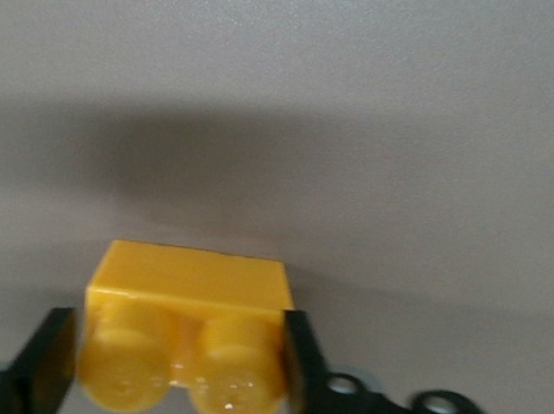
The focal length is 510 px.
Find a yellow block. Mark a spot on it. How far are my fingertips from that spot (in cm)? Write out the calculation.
Where the fingertips would meet: at (178, 333), depth ≈ 16.4 cm
Yellow block: at (178, 316), depth ≈ 14.7 cm
Ahead = object depth − fingertip depth = 14.7 − 16.4 = -1.7 cm
Right of the fingertips ≈ 0.1 cm
Down from the fingertips ≈ -1.2 cm
Straight-line distance = √(ahead² + right² + down²) = √((-1.7)² + 0.1² + (-1.2)²) = 2.1 cm
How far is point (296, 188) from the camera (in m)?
0.178
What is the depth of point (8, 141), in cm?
17.7
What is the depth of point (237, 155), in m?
0.176
